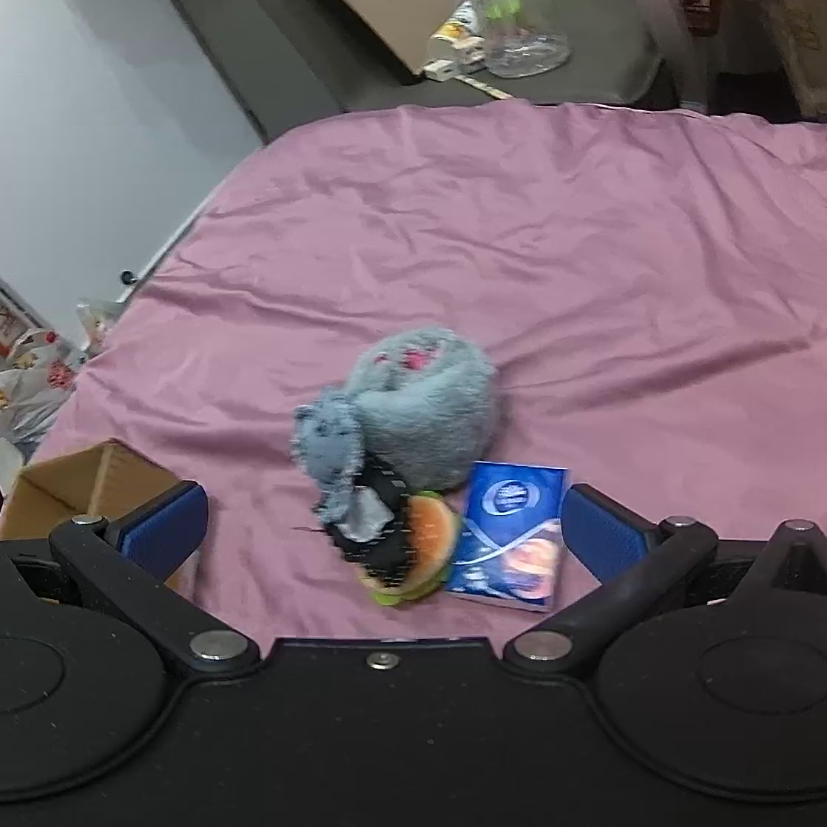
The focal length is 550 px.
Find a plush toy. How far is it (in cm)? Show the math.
Pixel: (410, 421)
Opposite edges: (324, 529), (493, 387)
Span in the image = √((493 − 324)² + (529 − 387)²) = 221 px
Physical span ≈ 11.3 cm
Depth = focal length × physical span ÷ span in the image = 550 × 11.3 ÷ 221 = 28.1 cm
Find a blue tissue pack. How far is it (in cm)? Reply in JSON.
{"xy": [508, 551], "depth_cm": 24.5}
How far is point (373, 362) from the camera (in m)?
0.302
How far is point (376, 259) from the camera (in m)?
0.465
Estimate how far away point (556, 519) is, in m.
0.246
